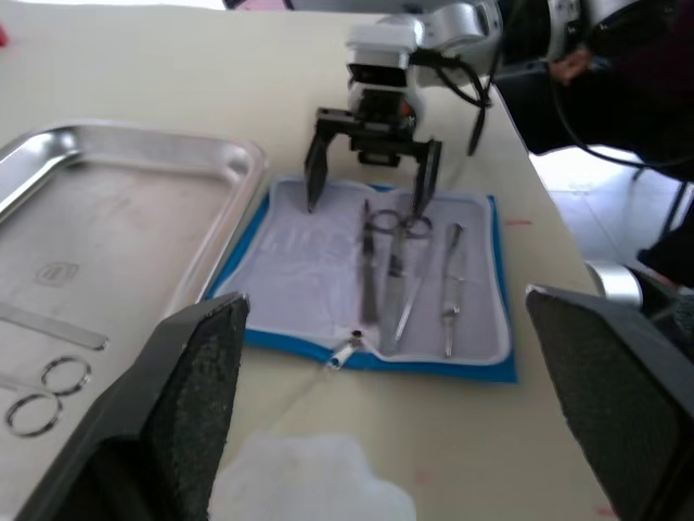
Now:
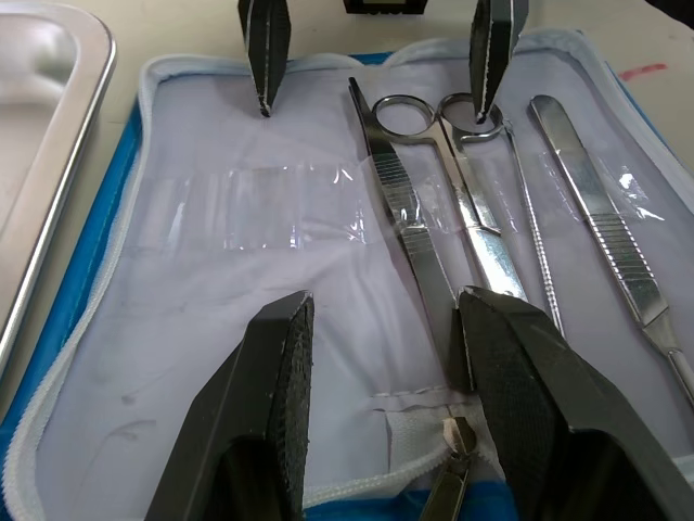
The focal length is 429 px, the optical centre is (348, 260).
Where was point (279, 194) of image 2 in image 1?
[319, 242]
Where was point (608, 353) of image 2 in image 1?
[426, 324]
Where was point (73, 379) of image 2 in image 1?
[227, 287]
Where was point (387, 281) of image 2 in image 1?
[352, 283]
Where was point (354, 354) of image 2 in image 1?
[329, 303]
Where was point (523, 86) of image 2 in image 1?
[451, 217]
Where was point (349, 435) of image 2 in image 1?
[319, 326]
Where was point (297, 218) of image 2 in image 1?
[324, 252]
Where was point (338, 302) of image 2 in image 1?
[330, 286]
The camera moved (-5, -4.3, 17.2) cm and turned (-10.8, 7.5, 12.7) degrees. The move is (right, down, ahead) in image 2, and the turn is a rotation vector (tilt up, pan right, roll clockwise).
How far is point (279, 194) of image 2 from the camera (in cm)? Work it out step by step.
Match in image 1: (319, 242)
Lens distortion: small
Corrected for the turn = (319, 242) rotated by (10.8, -7.5, -12.7) degrees = (248, 172)
Parallax in x = 248 - 279 = -31 px
Pixels from centre = 248 - 348 = -100 px
Depth = (focal length * move right - pixels from centre * move ahead) / parallax = (429 * (-5) - (-100) * 17.2) / (-31) = (-2145 - (-1720)) / (-31) = -425 / (-31) = 13.7 cm
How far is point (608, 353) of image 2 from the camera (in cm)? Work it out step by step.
Match in image 1: (426, 324)
Lens distortion: small
Corrected for the turn = (426, 324) rotated by (10.8, -7.5, -12.7) degrees = (372, 231)
Parallax in x = 372 - 608 = -236 px
Pixels from centre = 372 - 348 = 24 px
Depth = (focal length * move right - pixels from centre * move ahead) / parallax = (429 * (-5) - 24 * 17.2) / (-236) = (-2145 - 412.8) / (-236) = -2557.8 / (-236) = 10.8 cm
